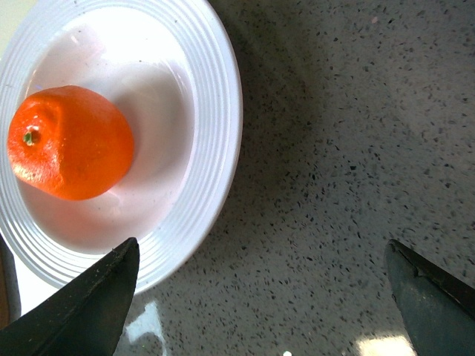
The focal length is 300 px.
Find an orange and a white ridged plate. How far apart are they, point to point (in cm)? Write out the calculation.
Orange: at (70, 144), depth ~ 16.7 cm
White ridged plate: at (157, 55), depth ~ 20.1 cm
Gap across the image ~ 7.6 cm
Depth gap = 20.1 - 16.7 = 3.4 cm
Total distance = sqrt(gap across the image**2 + depth gap**2) = sqrt(7.6**2 + 3.4**2) = 8.3 cm
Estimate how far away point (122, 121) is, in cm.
20.0
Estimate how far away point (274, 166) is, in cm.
18.0
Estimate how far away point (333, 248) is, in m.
0.17
